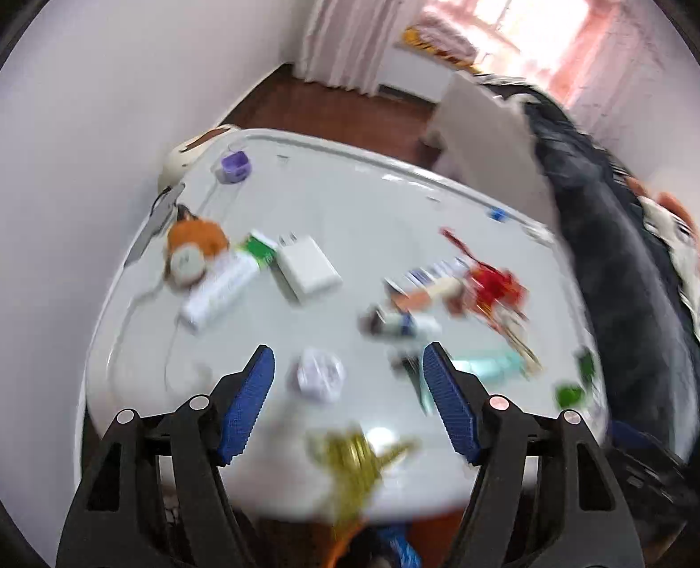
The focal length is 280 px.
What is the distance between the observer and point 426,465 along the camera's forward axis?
0.184 m

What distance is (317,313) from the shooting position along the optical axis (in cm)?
23.4

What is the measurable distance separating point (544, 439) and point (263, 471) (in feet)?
0.570

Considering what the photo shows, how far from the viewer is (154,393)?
156 mm

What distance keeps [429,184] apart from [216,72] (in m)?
0.765

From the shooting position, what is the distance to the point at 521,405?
237mm

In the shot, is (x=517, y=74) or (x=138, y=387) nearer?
(x=138, y=387)

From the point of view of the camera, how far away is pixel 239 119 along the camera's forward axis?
974 mm

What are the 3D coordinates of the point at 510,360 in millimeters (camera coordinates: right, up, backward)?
(159, -75, -231)

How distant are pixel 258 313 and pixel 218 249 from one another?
0.062 metres

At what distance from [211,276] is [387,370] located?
0.165m

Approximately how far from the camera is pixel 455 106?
39.63 inches

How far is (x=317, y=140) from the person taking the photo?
366mm

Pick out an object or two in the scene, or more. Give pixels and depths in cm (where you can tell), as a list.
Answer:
- small white round packet (319, 378): 18.6 cm
- white charger (308, 269): 23.1 cm
- dark coat (616, 242)
- white table (348, 206): 31.6 cm
- orange plush toy (192, 247): 18.9 cm
- purple cup (232, 166): 27.6 cm

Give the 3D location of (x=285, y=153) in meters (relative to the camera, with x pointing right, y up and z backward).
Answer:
(-0.089, 0.179, -0.340)

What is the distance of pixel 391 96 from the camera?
1613 mm

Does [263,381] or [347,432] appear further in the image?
[347,432]

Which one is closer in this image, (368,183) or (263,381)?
(263,381)
